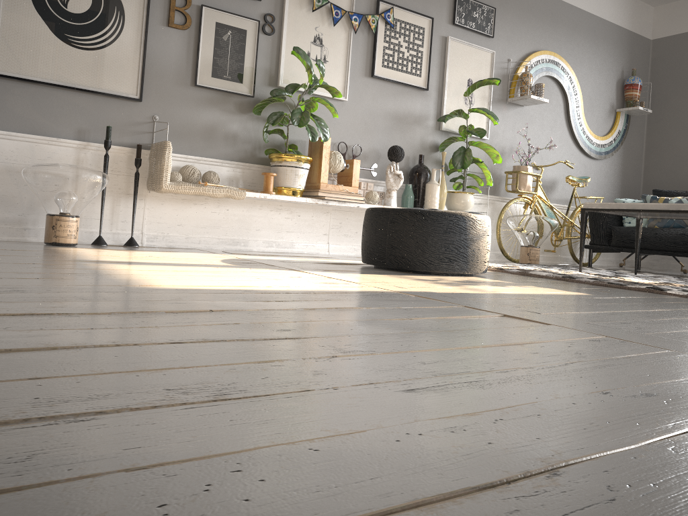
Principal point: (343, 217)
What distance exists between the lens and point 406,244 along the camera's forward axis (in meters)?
3.10

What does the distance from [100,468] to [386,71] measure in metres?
4.44

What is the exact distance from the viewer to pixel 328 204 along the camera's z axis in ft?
13.4

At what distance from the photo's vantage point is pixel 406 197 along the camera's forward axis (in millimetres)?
4640

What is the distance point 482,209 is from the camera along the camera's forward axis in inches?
212

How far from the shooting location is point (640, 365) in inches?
44.1

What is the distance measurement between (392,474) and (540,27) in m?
5.91

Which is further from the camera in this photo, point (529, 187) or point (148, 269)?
point (529, 187)

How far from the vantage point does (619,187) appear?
6.57 m

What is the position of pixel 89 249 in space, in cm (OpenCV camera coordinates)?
(-132, 17, 308)

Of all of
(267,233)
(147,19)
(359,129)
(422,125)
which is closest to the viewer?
(147,19)

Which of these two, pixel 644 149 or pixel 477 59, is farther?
pixel 644 149

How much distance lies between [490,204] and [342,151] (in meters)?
1.68

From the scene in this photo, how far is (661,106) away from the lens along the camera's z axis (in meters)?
6.70

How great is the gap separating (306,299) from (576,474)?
3.96 ft

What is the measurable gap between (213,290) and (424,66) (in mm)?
3613

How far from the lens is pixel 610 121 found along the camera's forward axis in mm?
6443

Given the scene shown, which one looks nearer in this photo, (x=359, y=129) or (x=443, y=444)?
(x=443, y=444)

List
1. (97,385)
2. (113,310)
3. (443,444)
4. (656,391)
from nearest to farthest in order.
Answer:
(443,444) < (97,385) < (656,391) < (113,310)

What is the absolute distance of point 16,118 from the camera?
3291 mm

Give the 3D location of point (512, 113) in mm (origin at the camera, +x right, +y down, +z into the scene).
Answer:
(1574, -974, 5559)

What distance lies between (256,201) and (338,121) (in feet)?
2.98

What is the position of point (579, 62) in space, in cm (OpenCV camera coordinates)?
(242, -159, 611)
